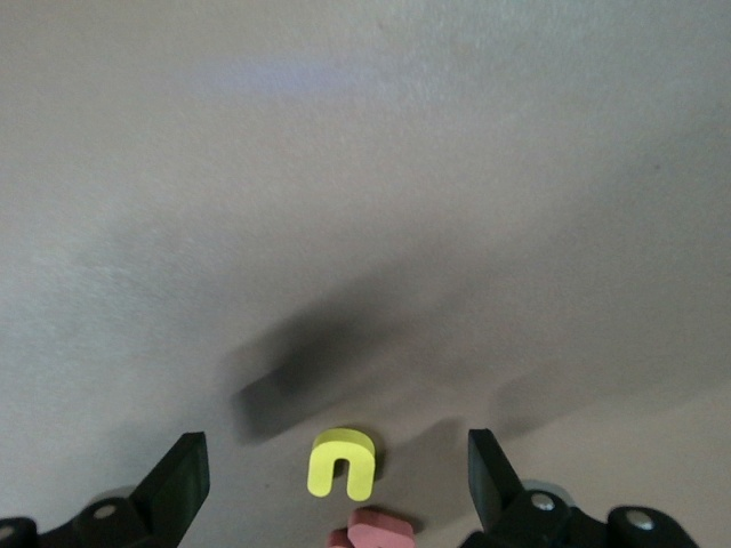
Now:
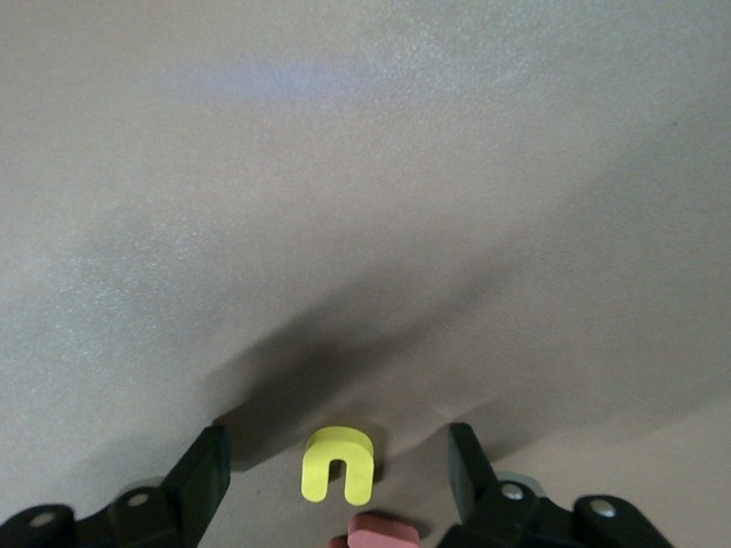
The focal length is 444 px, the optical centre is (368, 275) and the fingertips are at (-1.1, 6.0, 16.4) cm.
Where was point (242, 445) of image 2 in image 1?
[249, 439]
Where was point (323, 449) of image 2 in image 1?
[328, 449]
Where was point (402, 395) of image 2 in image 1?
[405, 392]
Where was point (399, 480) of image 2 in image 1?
[398, 478]
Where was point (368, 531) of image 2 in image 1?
[367, 525]
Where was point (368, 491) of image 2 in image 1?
[369, 488]
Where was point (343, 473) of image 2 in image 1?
[346, 470]
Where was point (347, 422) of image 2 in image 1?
[350, 420]
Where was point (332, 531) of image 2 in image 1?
[335, 524]
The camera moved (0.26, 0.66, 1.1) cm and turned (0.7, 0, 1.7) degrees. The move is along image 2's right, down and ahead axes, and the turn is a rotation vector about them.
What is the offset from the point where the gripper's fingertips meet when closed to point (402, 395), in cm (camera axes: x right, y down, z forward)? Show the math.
In image 1: (405, 392)
Lens distortion: small
Corrected for the turn = (405, 392) rotated by (-0.7, 0, -1.7) degrees = (409, 397)
Shift in x = 409 - 402 = 7 px, too small to triangulate
Depth by eye ≈ 14.4 cm
Right of the camera = (x - centre x) · depth / focal length = (402 - 368) · 14.4 / 444 = 1.1 cm
Down from the camera = (y - centre y) · depth / focal length = (395 - 275) · 14.4 / 444 = 3.9 cm
From the fingertips = (right, down, depth) - fingertips = (1.1, 3.9, 14.4) - (-1.1, 6.0, 16.4) = (2.2, -2.1, -2.0) cm
Is that point where the fingertips would close? no
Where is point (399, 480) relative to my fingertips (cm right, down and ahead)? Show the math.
In image 1: (398, 478)
Lens distortion: small
Corrected for the turn = (398, 478) rotated by (-0.7, 0, -1.7) degrees = (404, 484)
Shift in x = 404 - 399 = 5 px, too small to triangulate
Depth by eye ≈ 15.2 cm
Right of the camera = (x - centre x) · depth / focal length = (399 - 368) · 15.2 / 444 = 1.1 cm
Down from the camera = (y - centre y) · depth / focal length = (480 - 275) · 15.2 / 444 = 7.0 cm
From the fingertips = (right, down, depth) - fingertips = (1.1, 7.0, 15.2) - (-1.1, 6.0, 16.4) = (2.2, 1.0, -1.2) cm
Is that point where the fingertips would close? maybe
